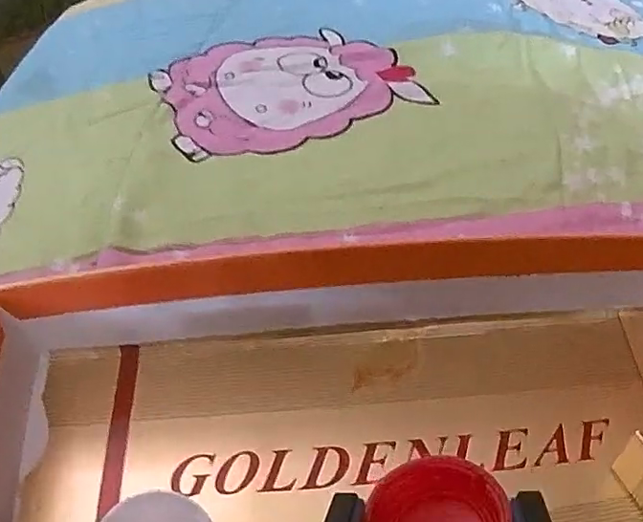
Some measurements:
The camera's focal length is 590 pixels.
farther of the surface at 588,489 and the surface at 77,248:
surface at 77,248
the surface at 419,157 observed depth (cm):
22.1
nearer to lens (the surface at 425,274 / the surface at 186,64):
surface at 425,274
